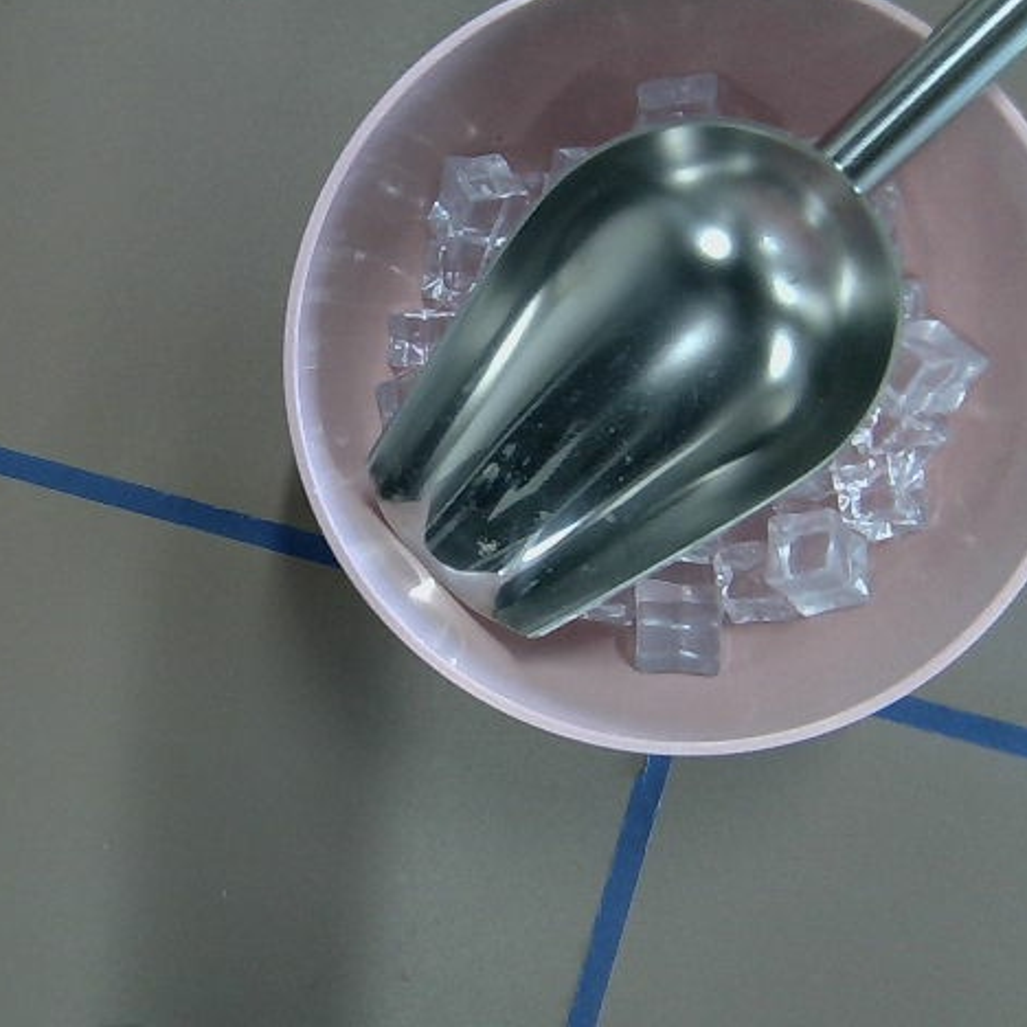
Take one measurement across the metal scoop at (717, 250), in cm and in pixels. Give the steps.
Actual size ≈ 9.0 cm
Endpoints: (593, 155), (884, 378)
Apparent size = √((884 - 593)² + (378 - 155)²) = 367 px
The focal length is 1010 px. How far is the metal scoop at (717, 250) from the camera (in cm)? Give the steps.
Distance from the camera = focal length × actual size / apparent size = 1010 × 9.0 / 367 = 24.8 cm
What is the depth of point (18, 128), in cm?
36.6
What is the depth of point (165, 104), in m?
0.361
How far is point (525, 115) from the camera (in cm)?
29.9
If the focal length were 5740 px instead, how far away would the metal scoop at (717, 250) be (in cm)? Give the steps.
Distance from the camera = focal length × actual size / apparent size = 5740 × 9.0 / 367 = 140.8 cm
